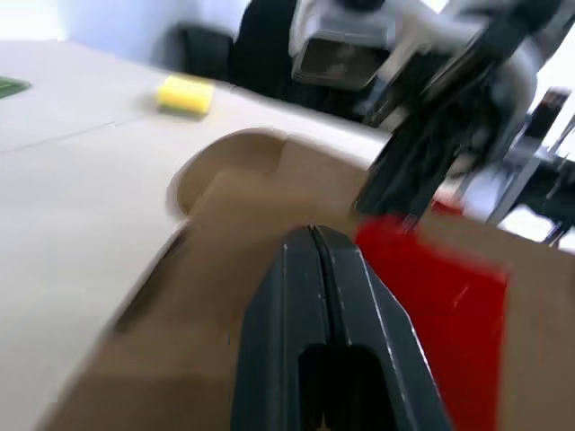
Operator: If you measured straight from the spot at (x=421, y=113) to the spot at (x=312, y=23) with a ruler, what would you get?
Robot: 6.5 centimeters
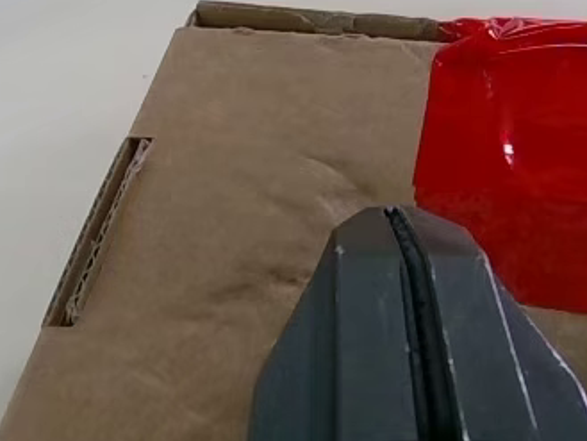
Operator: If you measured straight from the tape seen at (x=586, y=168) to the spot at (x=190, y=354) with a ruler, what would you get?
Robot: 6.5 centimeters
